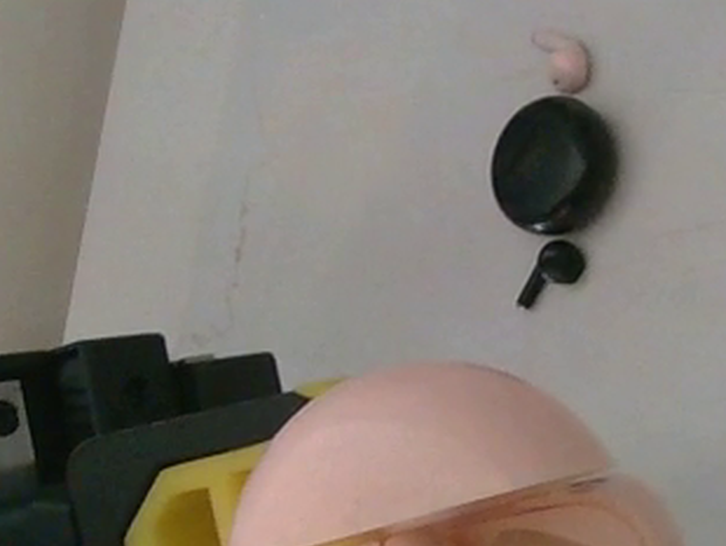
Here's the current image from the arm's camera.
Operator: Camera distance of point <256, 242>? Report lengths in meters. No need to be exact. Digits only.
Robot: 0.49
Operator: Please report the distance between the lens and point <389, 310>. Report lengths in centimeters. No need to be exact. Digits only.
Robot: 40
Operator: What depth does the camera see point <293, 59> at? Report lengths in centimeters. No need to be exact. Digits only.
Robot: 48
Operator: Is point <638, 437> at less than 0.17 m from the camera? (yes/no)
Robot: No
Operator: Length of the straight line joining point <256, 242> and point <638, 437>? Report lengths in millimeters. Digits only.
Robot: 251
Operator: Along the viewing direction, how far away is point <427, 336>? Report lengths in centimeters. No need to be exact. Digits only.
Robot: 38
